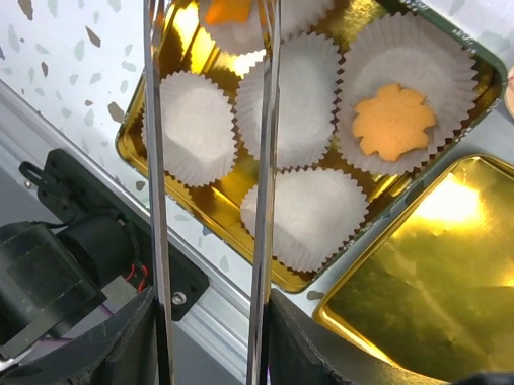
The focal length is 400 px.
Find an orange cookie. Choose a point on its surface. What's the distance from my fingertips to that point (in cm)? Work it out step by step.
Where the fingertips would meet: pixel (212, 297), depth ≈ 14.9 cm
Orange cookie: pixel (392, 120), depth ≈ 22.5 cm
Forward = object depth − fingertip depth = 22.5 − 14.9 = 7.6 cm
Right of the fingertips ≈ 10.2 cm
Down from the fingertips ≈ -9.1 cm
Distance = √(forward² + right² + down²) = √(7.6² + 10.2² + (-9.1)²) = 15.6 cm
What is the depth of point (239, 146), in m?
0.270
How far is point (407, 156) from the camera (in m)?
0.229
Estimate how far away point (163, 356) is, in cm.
12.7
